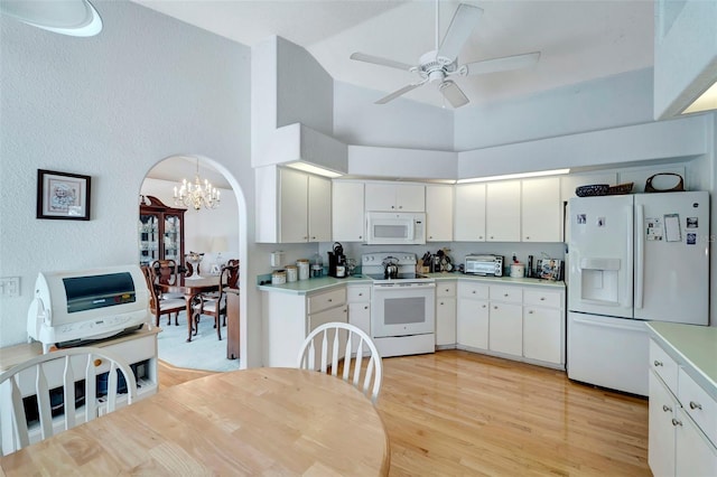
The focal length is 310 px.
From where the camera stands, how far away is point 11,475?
2.77 ft

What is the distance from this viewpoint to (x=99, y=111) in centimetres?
210

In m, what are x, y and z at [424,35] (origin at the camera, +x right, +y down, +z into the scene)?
(0.59, -1.84, 2.77)

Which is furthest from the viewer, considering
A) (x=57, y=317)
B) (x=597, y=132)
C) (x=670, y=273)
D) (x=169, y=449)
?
(x=597, y=132)

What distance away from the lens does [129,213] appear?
2244mm

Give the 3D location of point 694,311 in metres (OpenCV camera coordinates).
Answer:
(2.68, 0.59, 2.45)

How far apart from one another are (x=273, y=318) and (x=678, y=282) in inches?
139

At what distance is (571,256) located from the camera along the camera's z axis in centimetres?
292

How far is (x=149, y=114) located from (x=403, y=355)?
11.0 ft

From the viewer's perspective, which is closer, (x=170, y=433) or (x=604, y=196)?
(x=170, y=433)

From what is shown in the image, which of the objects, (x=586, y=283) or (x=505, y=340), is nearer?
(x=586, y=283)

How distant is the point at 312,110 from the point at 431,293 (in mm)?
2510

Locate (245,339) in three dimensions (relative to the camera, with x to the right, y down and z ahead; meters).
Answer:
(-1.10, 0.99, 3.00)

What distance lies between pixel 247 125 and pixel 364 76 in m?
1.49

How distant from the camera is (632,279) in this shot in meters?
2.61

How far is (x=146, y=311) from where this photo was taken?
79.3 inches

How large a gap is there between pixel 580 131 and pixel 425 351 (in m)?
3.03

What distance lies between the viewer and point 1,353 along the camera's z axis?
165cm

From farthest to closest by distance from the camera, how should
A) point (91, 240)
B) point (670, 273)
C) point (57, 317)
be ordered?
point (670, 273) → point (91, 240) → point (57, 317)

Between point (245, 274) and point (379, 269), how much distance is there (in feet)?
5.81

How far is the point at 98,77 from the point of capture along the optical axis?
6.86 feet

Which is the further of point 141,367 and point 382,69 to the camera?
point 382,69

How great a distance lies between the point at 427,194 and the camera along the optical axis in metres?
3.89
